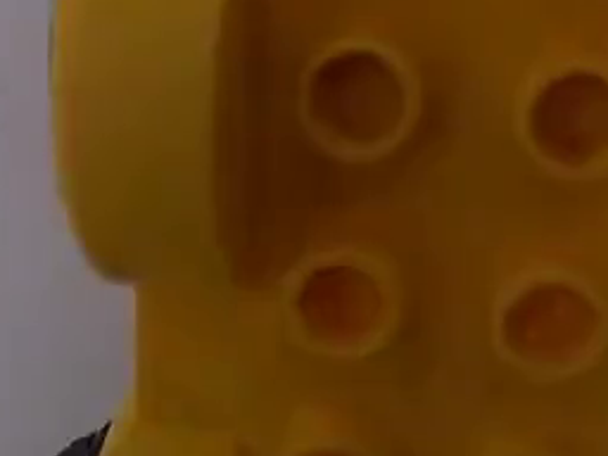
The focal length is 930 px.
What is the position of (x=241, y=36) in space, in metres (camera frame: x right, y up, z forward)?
(-0.004, 0.014, 0.065)

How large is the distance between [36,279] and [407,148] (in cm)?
7.0

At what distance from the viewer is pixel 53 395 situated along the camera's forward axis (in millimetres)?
129

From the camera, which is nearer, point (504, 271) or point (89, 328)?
point (504, 271)

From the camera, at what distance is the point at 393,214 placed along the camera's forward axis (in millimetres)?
72

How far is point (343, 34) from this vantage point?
69 mm

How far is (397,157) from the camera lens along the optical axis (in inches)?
2.78

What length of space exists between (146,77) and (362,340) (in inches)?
1.03

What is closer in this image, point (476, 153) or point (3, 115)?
point (476, 153)

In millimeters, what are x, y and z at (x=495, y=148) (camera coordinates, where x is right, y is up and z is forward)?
(15, 6, 69)

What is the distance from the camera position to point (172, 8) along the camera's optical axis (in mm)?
62

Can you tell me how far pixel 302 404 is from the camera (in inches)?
3.05

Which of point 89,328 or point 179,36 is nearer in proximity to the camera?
point 179,36

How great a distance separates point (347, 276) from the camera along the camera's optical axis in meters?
0.07

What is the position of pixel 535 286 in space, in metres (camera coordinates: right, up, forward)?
(0.018, -0.004, 0.070)

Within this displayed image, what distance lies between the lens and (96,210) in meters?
0.07

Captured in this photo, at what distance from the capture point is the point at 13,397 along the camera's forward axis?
13.0 centimetres

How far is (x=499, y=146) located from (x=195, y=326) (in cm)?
2.9

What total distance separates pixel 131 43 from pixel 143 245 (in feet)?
0.05
